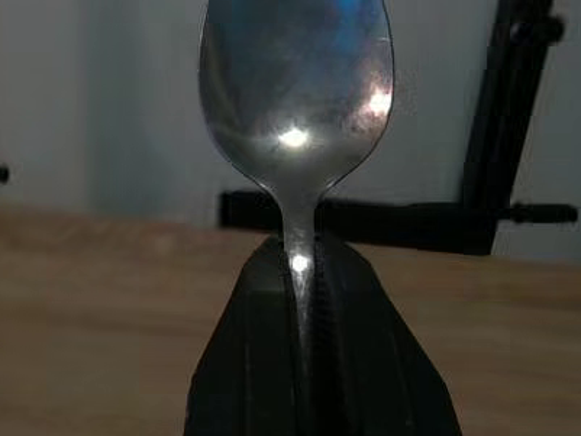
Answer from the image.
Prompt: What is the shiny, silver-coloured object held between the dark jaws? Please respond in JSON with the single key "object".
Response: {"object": "spoon"}

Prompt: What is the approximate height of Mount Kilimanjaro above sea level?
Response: Mount Kilimanjaro rises approximately 5,895 metres above sea level.

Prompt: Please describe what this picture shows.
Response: The picture shows a shiny metal spoon held upright between two dark gripper jaws, with a wood-toned surface, a black frame-like structure and a grey wall behind it.

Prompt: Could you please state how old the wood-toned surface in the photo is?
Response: Its age cannot be determined from the photo.

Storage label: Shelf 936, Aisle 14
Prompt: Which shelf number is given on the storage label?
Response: The storage label gives shelf number 936.

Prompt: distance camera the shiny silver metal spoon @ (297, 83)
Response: about 4.5 inches

